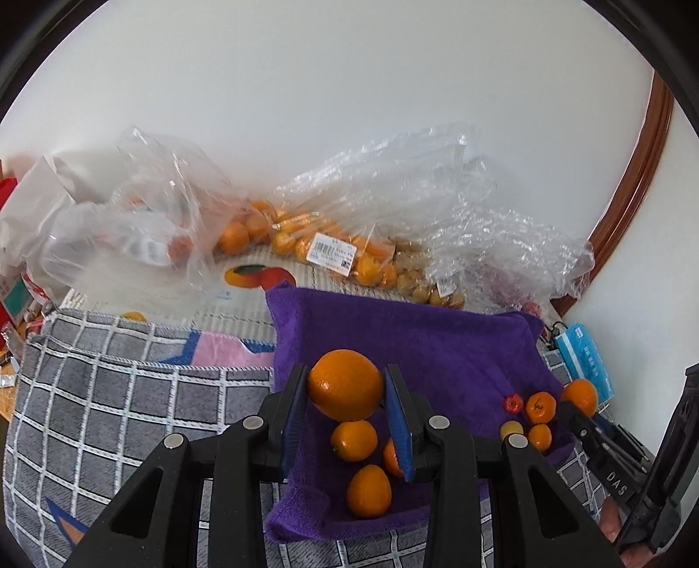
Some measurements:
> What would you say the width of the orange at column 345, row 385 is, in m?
about 0.032 m
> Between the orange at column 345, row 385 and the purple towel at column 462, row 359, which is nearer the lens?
the orange
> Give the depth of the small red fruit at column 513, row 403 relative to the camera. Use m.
about 0.248 m
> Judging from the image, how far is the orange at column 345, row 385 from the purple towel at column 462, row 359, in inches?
about 9.3 in
